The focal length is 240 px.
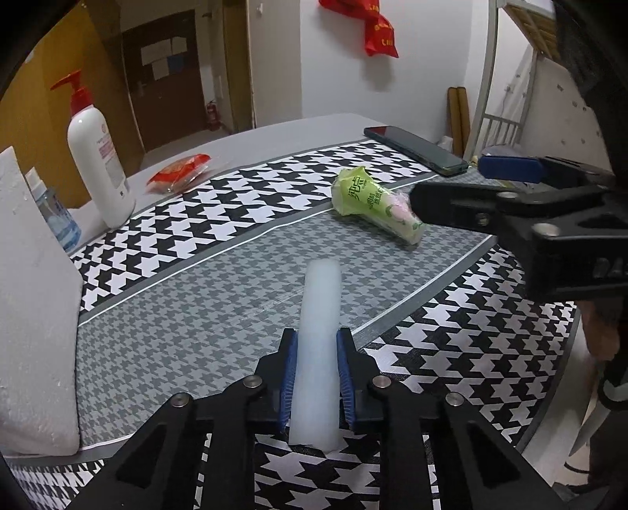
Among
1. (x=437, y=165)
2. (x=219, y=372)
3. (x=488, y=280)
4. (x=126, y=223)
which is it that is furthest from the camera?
(x=437, y=165)

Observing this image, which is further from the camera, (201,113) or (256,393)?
(201,113)

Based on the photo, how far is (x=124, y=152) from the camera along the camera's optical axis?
161.3cm

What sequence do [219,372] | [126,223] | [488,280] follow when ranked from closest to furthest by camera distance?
[219,372], [488,280], [126,223]

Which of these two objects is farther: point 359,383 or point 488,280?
point 488,280

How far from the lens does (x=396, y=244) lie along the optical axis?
0.180m

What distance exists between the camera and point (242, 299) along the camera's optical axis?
0.487 ft

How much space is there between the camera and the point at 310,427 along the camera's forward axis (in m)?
0.094

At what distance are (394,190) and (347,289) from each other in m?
0.138

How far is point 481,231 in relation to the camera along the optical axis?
0.071 meters

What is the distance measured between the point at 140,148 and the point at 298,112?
2.705 metres

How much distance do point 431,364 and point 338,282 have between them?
0.246ft

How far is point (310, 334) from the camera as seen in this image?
12.4cm

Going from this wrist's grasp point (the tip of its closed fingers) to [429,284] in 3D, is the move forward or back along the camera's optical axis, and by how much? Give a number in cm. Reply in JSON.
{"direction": "forward", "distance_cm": 2.5}

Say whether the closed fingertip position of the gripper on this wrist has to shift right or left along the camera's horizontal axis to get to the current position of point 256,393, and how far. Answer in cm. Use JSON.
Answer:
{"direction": "left", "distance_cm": 1.9}

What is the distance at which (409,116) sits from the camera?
4.545ft

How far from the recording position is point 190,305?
0.476ft

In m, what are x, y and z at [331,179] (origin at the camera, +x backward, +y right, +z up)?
(-0.243, 0.016, 0.099)

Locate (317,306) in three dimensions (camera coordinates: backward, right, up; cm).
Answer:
(-13.4, 0.1, -1.9)

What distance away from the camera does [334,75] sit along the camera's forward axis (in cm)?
96.5

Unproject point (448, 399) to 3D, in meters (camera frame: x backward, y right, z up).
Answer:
(-0.063, 0.043, -0.042)

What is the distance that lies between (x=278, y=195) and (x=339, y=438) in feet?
0.671

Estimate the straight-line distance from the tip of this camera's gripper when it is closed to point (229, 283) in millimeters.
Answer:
70

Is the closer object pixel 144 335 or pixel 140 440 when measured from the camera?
pixel 140 440

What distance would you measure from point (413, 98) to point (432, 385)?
73.07 inches

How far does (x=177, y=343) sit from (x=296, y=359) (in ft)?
0.251

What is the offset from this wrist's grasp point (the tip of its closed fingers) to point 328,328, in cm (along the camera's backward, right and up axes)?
(0.4, 0.7, 0.5)
